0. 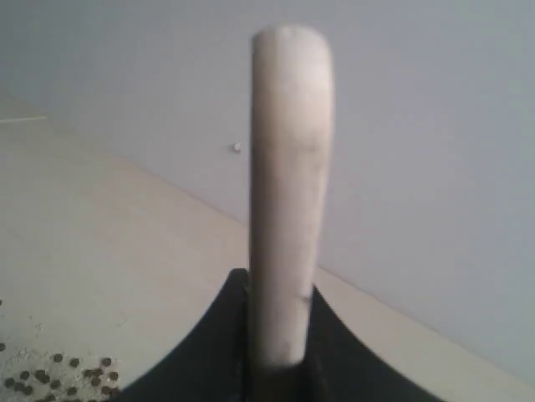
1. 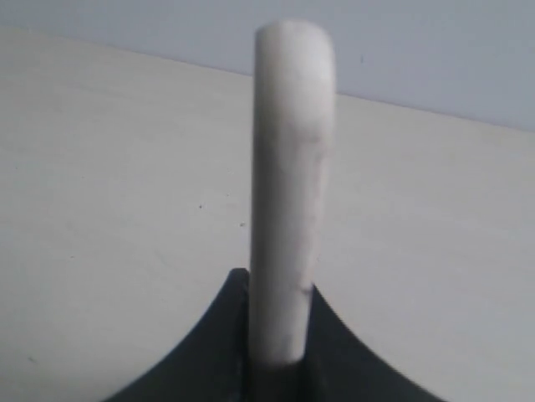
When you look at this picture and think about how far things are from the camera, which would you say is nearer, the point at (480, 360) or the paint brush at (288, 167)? Of the point at (480, 360) and the paint brush at (288, 167), the lower depth value goes to the paint brush at (288, 167).
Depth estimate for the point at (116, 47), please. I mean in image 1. The camera sees the point at (116, 47) at a depth of 0.521 m.
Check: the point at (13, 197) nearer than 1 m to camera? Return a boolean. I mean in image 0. true
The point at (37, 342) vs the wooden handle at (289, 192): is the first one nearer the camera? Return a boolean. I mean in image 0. false
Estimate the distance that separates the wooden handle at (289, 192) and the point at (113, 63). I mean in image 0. A straight line from the wooden handle at (289, 192) to the point at (113, 63) would be 0.804 m long.
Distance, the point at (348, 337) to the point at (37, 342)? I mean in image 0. Measured in 3D, the distance from the point at (348, 337) to the point at (37, 342) is 0.417 m.
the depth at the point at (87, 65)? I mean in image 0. The point at (87, 65) appears at a camera distance of 0.825 m.
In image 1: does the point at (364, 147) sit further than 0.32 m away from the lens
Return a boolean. true
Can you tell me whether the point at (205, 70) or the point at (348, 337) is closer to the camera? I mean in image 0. The point at (205, 70) and the point at (348, 337) differ in depth, and the closer of them is the point at (348, 337).
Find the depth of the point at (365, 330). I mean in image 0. The distance between the camera and the point at (365, 330) comes out to 0.537 m.
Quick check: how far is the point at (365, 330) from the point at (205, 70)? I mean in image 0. The distance separating the point at (365, 330) and the point at (205, 70) is roughly 0.452 m.
